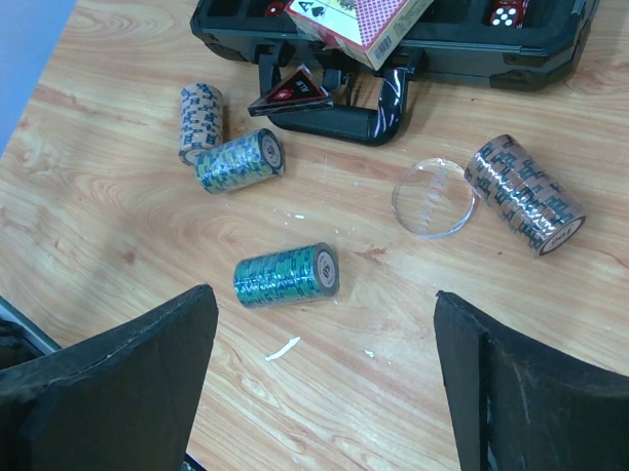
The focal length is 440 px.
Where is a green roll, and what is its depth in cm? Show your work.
Location: (286, 275)
Edges: (234, 285), (338, 267)
Size in the image = √((338 − 234)² + (285 − 267)²) = 106 px
Physical size ≈ 7.7 cm
Distance = focal length × physical size ÷ size in the image = 440 × 7.7 ÷ 106 = 32.0 cm
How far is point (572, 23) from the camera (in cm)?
25.0
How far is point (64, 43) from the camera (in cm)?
61.9
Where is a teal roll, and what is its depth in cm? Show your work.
Location: (238, 160)
Edges: (196, 177), (281, 148)
Size in the image = √((281 − 196)² + (177 − 148)²) = 90 px
Physical size ≈ 7.6 cm
Distance = focal length × physical size ÷ size in the image = 440 × 7.6 ÷ 90 = 37.2 cm
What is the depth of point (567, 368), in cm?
7.9
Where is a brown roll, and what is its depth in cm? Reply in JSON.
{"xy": [524, 193], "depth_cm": 25.0}
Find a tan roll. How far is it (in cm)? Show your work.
Location: (200, 121)
Edges: (180, 124), (223, 124)
Size in the image = 223 − 180 = 43 px
Physical size ≈ 3.8 cm
Distance = focal length × physical size ÷ size in the image = 440 × 3.8 ÷ 43 = 38.9 cm
